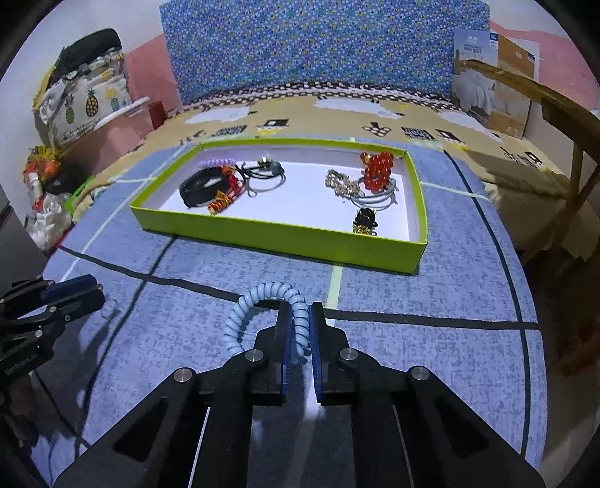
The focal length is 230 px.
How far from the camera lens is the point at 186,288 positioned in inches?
6.21

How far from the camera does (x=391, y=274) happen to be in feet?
0.508

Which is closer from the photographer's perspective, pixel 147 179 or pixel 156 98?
pixel 147 179

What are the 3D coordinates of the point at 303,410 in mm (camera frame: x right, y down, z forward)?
(3, 84, 101)

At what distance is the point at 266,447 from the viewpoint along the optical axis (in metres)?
0.087

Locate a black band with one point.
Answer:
(201, 186)

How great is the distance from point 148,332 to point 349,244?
0.156 metres

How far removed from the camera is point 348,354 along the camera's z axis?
0.076 meters

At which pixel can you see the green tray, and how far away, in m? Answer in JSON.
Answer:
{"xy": [278, 235], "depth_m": 0.159}

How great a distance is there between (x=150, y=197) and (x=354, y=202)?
223 millimetres

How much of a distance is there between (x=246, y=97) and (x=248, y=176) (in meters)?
0.998

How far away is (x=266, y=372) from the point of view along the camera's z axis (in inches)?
2.75

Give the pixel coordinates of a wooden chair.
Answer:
(563,124)

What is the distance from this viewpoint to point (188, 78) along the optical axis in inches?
39.57

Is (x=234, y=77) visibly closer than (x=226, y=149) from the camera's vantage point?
No

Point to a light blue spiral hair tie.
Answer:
[263,300]

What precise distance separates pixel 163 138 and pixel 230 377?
35.38 inches

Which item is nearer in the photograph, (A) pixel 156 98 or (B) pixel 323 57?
(B) pixel 323 57

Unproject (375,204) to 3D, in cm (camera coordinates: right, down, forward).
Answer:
(7.3, -4.4, 20.6)

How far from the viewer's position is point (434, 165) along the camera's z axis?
258 mm

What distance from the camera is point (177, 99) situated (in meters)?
1.096
